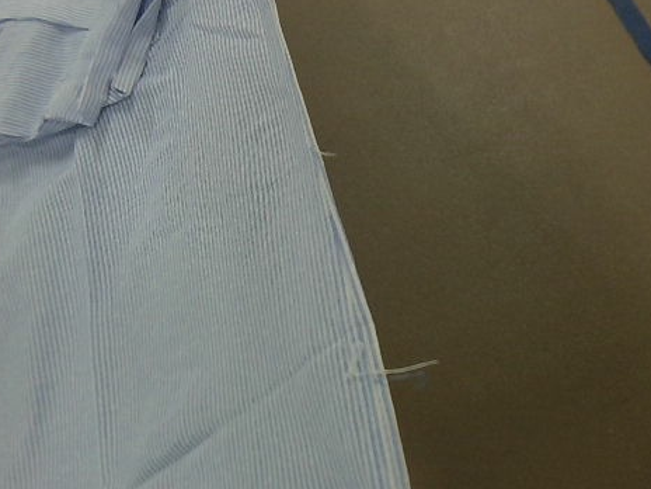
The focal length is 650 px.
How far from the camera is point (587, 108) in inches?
11.81

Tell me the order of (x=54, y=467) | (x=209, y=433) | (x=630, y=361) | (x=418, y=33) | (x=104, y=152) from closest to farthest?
(x=630, y=361) → (x=209, y=433) → (x=54, y=467) → (x=418, y=33) → (x=104, y=152)

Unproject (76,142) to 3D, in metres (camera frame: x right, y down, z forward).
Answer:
(-0.142, -0.058, 0.377)

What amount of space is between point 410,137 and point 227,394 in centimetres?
15.2

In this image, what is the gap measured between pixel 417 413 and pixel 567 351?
0.067 metres

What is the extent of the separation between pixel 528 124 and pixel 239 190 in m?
0.148

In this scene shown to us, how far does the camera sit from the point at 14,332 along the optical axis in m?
0.347

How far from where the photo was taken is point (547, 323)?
10.58 inches

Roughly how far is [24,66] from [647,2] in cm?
35.5

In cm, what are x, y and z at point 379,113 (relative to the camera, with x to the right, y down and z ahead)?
(2.8, -6.7, 33.5)

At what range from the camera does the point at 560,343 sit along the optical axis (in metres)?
0.264

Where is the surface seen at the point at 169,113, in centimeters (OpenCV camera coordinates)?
(-8.9, -7.5, 37.5)

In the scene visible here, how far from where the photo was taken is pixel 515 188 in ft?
0.972

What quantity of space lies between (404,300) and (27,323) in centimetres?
20.1

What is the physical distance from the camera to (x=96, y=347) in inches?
12.97

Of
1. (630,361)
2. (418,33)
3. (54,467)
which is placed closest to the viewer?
(630,361)

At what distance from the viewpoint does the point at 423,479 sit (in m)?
0.260

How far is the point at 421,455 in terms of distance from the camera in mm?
264

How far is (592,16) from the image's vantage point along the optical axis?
318 millimetres

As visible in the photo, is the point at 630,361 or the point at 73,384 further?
the point at 73,384

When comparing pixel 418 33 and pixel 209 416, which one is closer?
pixel 209 416

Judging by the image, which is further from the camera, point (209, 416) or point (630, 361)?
point (209, 416)

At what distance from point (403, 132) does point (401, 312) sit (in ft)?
0.308
